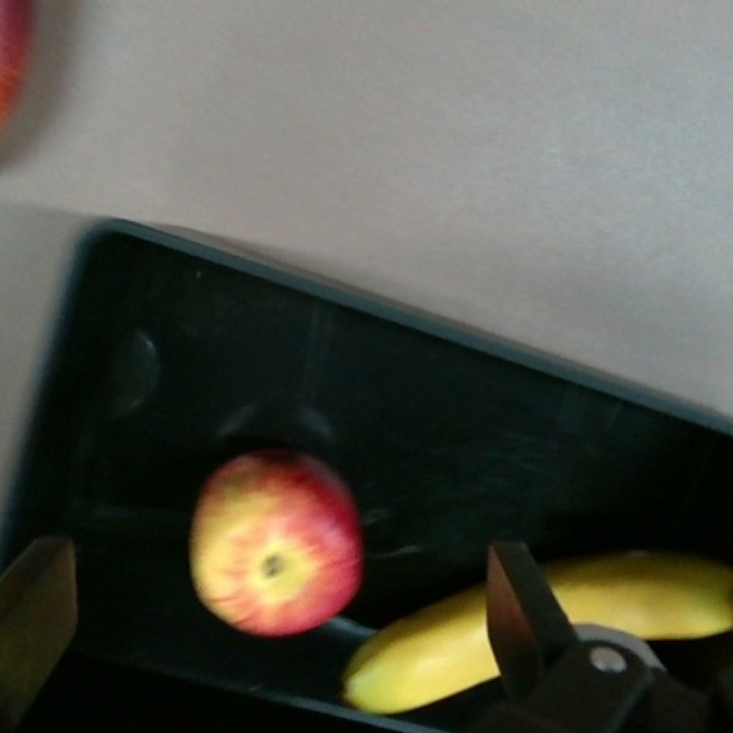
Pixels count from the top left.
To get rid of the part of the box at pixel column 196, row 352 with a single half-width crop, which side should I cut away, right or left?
left
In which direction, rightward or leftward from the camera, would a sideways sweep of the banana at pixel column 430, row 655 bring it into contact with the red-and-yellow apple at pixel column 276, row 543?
leftward
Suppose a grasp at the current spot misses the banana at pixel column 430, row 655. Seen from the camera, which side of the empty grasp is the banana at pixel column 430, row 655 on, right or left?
right
